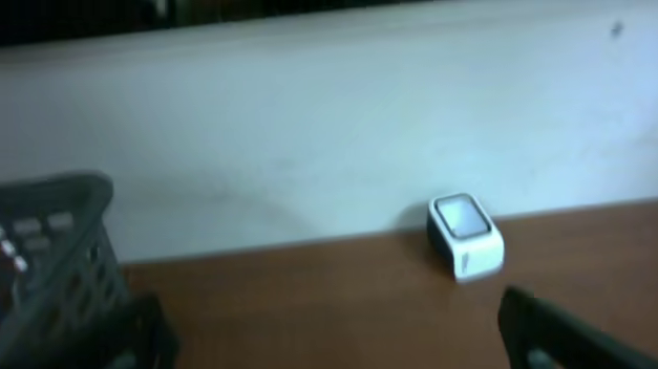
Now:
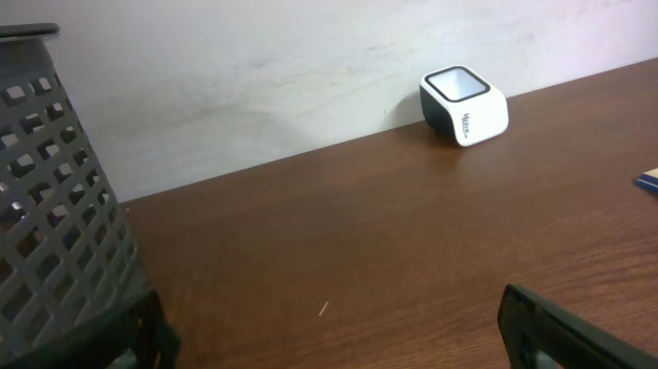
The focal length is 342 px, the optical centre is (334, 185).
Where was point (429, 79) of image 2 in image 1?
[437, 203]
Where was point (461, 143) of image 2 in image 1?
[458, 276]
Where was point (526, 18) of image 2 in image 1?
[533, 153]
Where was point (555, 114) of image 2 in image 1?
[546, 252]
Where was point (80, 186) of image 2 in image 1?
hidden
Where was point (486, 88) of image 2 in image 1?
[487, 228]
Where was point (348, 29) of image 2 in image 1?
[369, 145]
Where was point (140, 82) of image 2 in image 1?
[162, 165]
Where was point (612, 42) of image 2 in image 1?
[605, 181]
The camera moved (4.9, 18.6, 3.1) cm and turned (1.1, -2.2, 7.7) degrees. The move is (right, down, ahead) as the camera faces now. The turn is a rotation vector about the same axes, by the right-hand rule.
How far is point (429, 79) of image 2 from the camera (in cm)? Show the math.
Match in image 1: (437, 203)
Lens distortion: small
Without the rotation = (437, 203) rotated by (-1.1, 2.2, -7.7) degrees = (454, 195)
Shift in y = 195 - 79 = 116 px
Pixels from centre = 195 - 185 = 10 px
Depth = (focal length * move down - pixels from centre * move ahead) / shift = (342 * 18.6 - 10 * 3.1) / 116 = (6361.2 - 31) / 116 = 6330.2 / 116 = 54.6 cm
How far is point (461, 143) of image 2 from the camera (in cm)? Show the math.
Match in image 1: (458, 276)
Lens distortion: small
Without the rotation = (458, 276) rotated by (-1.1, 2.2, -7.7) degrees = (486, 266)
Shift in y = 266 - 143 = 123 px
Pixels from centre = 266 - 185 = 81 px
Depth = (focal length * move down - pixels from centre * move ahead) / shift = (342 * 18.6 - 81 * 3.1) / 123 = (6361.2 - 251.1) / 123 = 6110.1 / 123 = 49.7 cm
